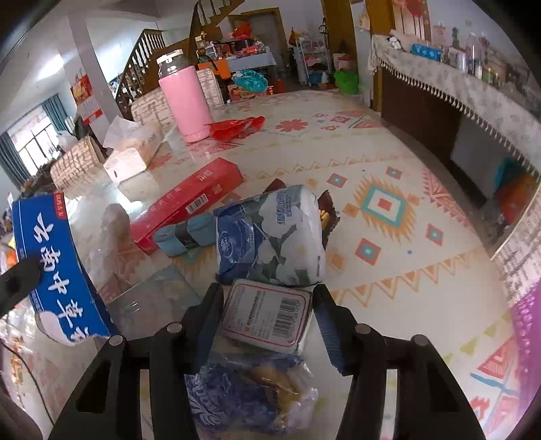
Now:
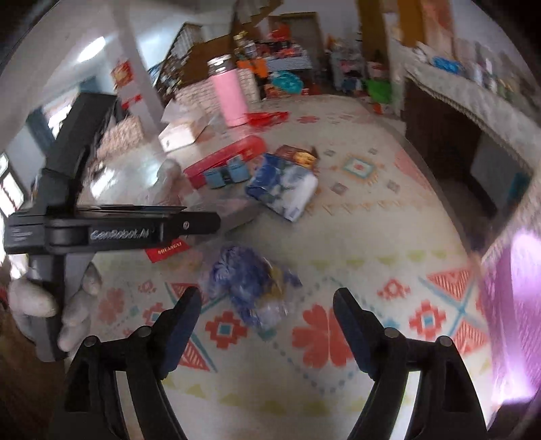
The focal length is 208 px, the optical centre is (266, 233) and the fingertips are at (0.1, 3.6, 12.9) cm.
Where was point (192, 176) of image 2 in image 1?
[139, 239]
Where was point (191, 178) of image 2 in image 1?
[138, 243]
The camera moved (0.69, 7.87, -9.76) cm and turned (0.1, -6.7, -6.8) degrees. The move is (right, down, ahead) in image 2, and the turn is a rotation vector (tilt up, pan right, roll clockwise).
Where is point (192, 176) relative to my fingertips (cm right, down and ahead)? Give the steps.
In image 1: (139, 239)
Lens distortion: too large to triangulate
Depth ≈ 29.0 cm
Right of the camera ≈ -11.1 cm
Down from the camera ≈ -8.6 cm
Offset = (right, down, depth) - fingertips = (-11.1, -8.6, 29.0) - (0.1, 3.6, 12.9) = (-11.2, -12.2, 16.1) cm
Would the fingertips close on that exact spot? no
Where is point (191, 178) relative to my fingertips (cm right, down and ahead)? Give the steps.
In image 1: (138, 243)
Lens distortion: too large to triangulate
Depth ≈ 29.0 cm
Right of the camera ≈ -11.3 cm
Down from the camera ≈ -8.3 cm
Offset = (right, down, depth) - fingertips = (-11.3, -8.3, 29.0) - (0.1, 3.6, 12.9) = (-11.4, -11.9, 16.1) cm
Would the fingertips close on that exact spot? no
